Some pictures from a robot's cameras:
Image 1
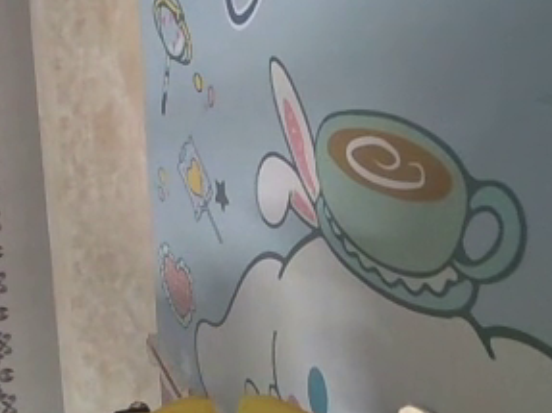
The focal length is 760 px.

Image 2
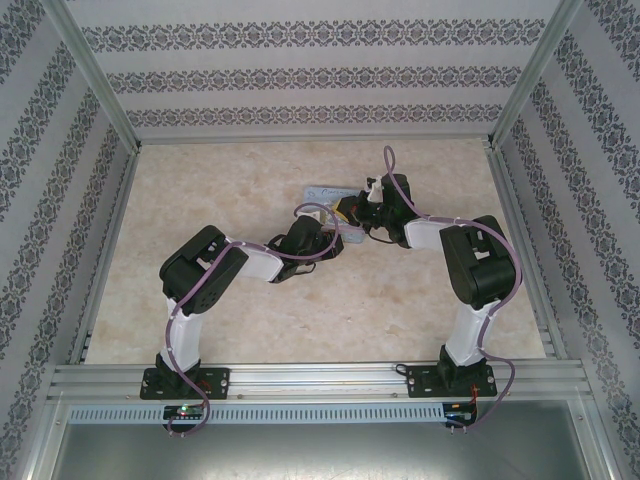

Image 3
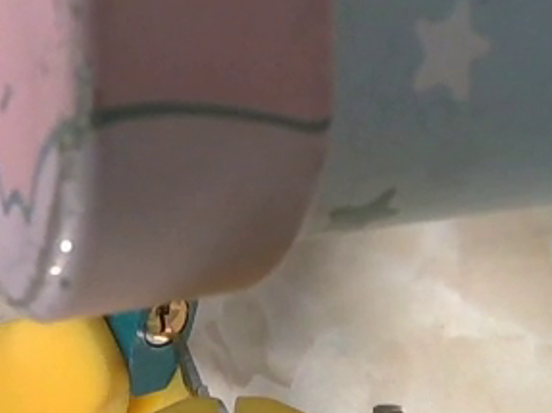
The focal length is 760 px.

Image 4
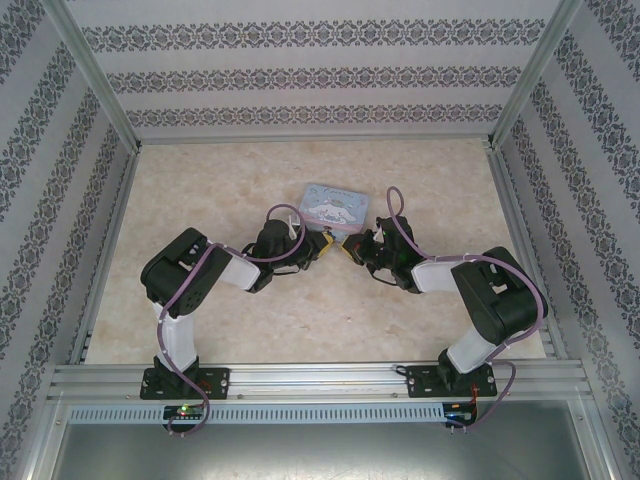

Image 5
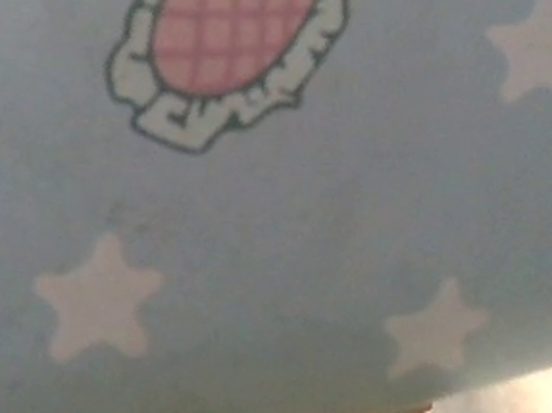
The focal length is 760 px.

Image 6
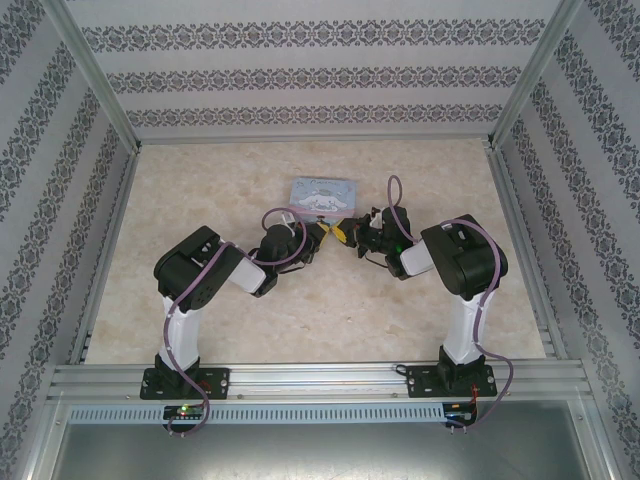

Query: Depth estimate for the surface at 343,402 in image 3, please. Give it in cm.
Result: Seen from the camera, the surface at 343,402 in image 3 lies at a depth of 17.7 centimetres.
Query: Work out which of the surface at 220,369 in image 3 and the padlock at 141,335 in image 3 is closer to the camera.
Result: Weighing the surface at 220,369 in image 3 against the padlock at 141,335 in image 3 for camera distance, the nearer is the padlock at 141,335 in image 3.
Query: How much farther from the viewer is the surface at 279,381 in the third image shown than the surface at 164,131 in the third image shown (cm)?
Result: Relative to the camera, the surface at 279,381 in the third image shown is deeper than the surface at 164,131 in the third image shown by 15.1 centimetres.
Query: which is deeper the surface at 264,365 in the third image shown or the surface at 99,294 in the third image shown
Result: Of the surface at 264,365 in the third image shown and the surface at 99,294 in the third image shown, the more remote from the camera is the surface at 264,365 in the third image shown.
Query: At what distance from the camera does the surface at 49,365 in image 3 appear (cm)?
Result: The distance between the lens and the surface at 49,365 in image 3 is 11.0 centimetres.
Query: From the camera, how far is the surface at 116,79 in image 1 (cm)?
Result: The surface at 116,79 in image 1 appears at a camera distance of 44.6 centimetres.
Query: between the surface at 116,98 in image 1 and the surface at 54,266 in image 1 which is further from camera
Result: Of the surface at 116,98 in image 1 and the surface at 54,266 in image 1, the one sitting further away is the surface at 54,266 in image 1.
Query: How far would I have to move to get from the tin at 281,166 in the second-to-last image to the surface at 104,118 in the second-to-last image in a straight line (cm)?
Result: The distance separating the tin at 281,166 in the second-to-last image and the surface at 104,118 in the second-to-last image is roughly 1.2 centimetres.
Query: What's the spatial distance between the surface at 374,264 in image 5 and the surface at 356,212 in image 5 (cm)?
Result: Between the surface at 374,264 in image 5 and the surface at 356,212 in image 5, the distance is 0.4 centimetres.
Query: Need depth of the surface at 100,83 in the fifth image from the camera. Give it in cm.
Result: Relative to the camera, the surface at 100,83 in the fifth image sits at a depth of 4.8 centimetres.
